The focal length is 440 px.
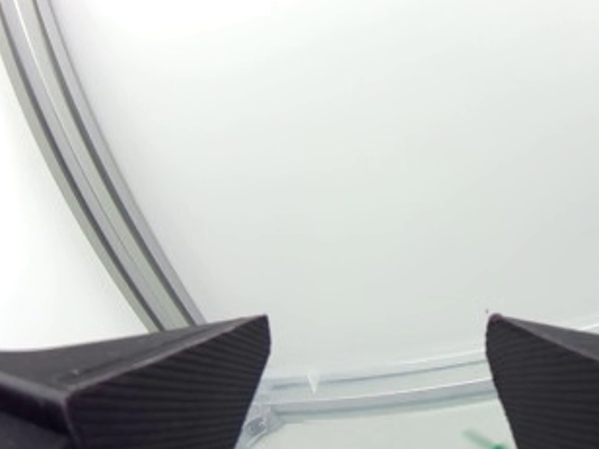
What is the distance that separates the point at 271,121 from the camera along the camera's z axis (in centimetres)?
30.4

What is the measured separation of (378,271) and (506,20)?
216 millimetres

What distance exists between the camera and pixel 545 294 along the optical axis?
1.097 ft

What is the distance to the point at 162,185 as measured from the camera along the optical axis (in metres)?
0.355

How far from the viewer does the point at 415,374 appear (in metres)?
0.392

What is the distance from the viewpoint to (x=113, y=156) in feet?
1.154

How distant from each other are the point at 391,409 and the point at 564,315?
189mm

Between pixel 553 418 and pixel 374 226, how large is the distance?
0.269 meters

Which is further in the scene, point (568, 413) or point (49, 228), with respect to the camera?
point (49, 228)

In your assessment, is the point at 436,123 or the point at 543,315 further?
the point at 543,315

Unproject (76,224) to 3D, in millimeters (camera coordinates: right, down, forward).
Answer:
(-194, 2, 349)

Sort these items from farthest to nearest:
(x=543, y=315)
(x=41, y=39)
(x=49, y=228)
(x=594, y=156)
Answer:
(x=543, y=315), (x=49, y=228), (x=41, y=39), (x=594, y=156)

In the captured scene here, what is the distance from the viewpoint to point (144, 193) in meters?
0.364

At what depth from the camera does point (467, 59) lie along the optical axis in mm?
249

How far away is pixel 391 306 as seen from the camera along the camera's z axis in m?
0.374

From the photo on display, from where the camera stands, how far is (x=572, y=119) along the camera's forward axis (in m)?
0.250

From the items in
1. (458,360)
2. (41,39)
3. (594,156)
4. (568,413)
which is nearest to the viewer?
(568,413)

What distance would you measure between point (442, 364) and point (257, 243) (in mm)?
202

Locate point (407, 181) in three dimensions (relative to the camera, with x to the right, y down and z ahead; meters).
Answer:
(0.076, -0.030, 0.305)

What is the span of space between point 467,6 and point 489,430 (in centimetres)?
34.4

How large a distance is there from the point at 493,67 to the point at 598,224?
0.510ft

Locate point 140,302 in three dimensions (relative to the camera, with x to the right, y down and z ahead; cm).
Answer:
(-14.8, 7.1, 38.6)
